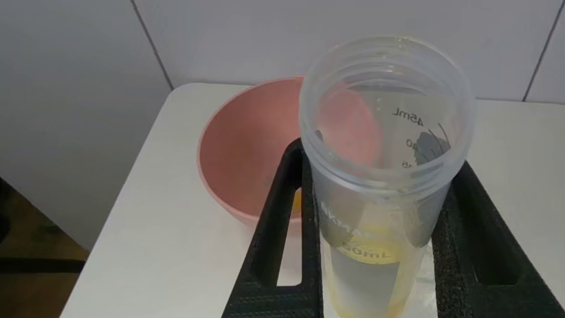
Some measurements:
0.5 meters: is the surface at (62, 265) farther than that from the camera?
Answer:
Yep
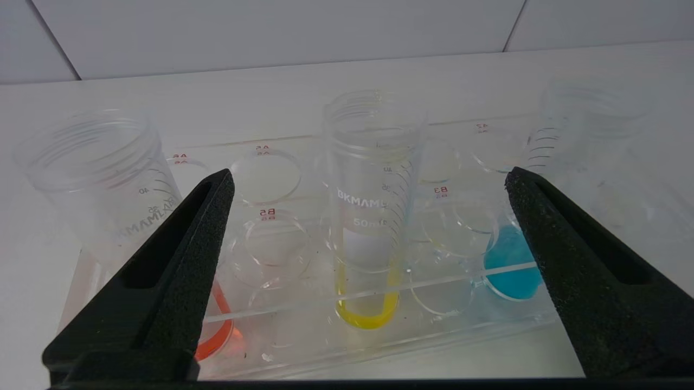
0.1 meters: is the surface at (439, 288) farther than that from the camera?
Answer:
Yep
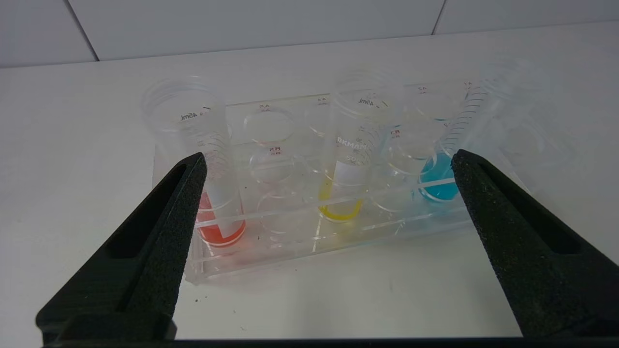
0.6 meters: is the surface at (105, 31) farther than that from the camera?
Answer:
Nope
